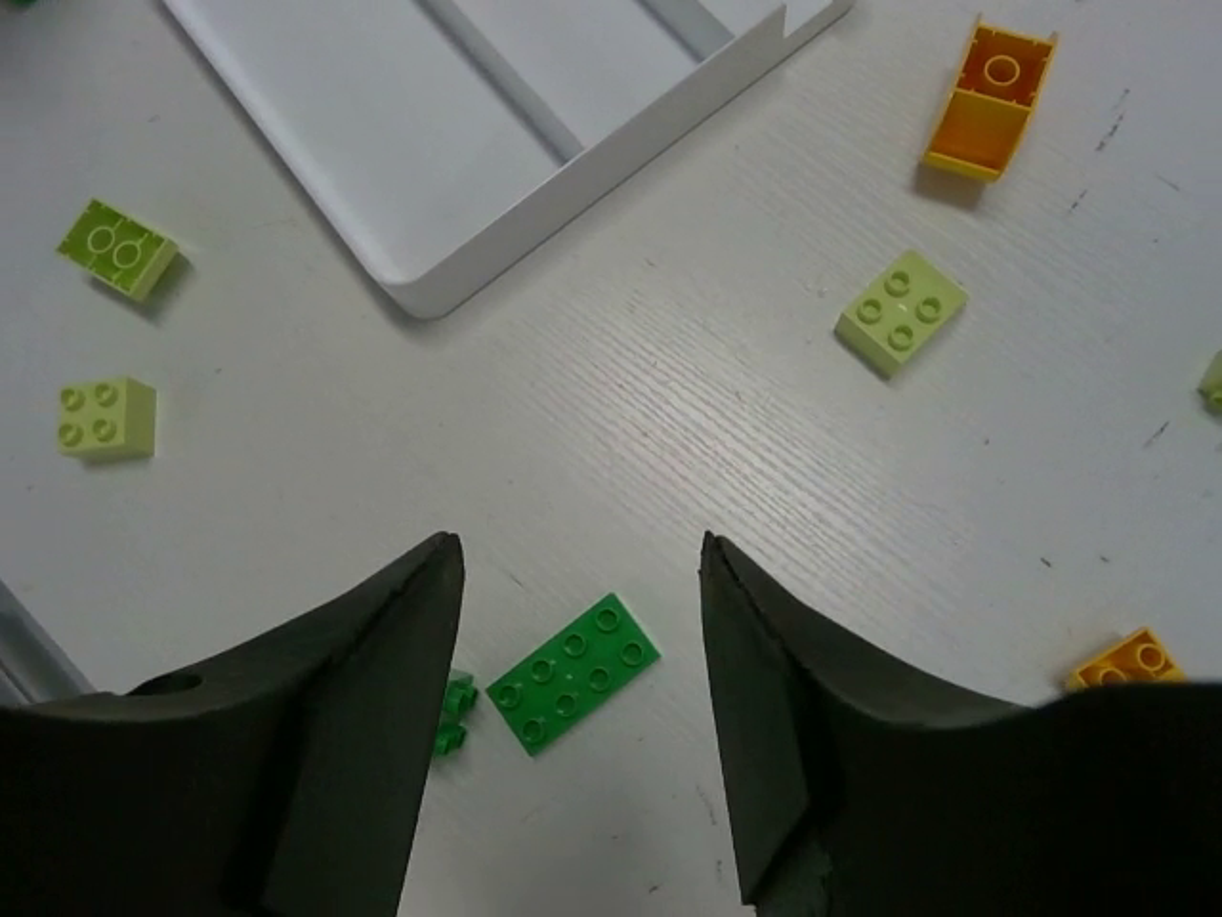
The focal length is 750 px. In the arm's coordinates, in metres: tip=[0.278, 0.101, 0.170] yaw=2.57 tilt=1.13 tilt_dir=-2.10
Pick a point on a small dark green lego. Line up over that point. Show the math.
Small dark green lego: pixel (566, 679)
Spot straight below the gripper: (632, 604)
Gap right in the image ≈ -0.025 m
Gap up in the image ≈ -0.029 m
Image right, in the arm's axes = (cos(yaw), sin(yaw)) = (cos(2.57), sin(2.57)) = (-0.841, 0.541)
Image up, in the arm's axes = (-sin(yaw), cos(yaw)) = (-0.541, -0.841)
Move = gap right × image right + gap up × image up = -0.025 × (-0.841, 0.541) + (-0.029) × (-0.541, -0.841) = (0.037, 0.011) m
New position = tip + move = (0.278, 0.101) + (0.037, 0.011) = (0.315, 0.112) m
Length of the move = √(0.037² + 0.011²) = 0.039 m
Lined up before moving (within 0.02 m)? 0.039 ≥ 0.02, so no
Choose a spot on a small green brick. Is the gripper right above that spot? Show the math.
Small green brick: pixel (905, 306)
Spot straight below the gripper: (632, 604)
Gap right in the image ≈ 0.110 m
Gap up in the image ≈ 0.115 m
Image right, in the arm's axes = (cos(yaw), sin(yaw)) = (cos(2.57), sin(2.57)) = (-0.841, 0.541)
Image up, in the arm's axes = (-sin(yaw), cos(yaw)) = (-0.541, -0.841)
Move = gap right × image right + gap up × image up = 0.110 × (-0.841, 0.541) + 0.115 × (-0.541, -0.841) = (-0.155, -0.037) m
New position = tip + move = (0.278, 0.101) + (-0.155, -0.037) = (0.123, 0.064) m
Length of the move = √((-0.155)² + (-0.037)²) = 0.159 m
Lined up (within 0.02 m)? 0.159 ≥ 0.02, so no
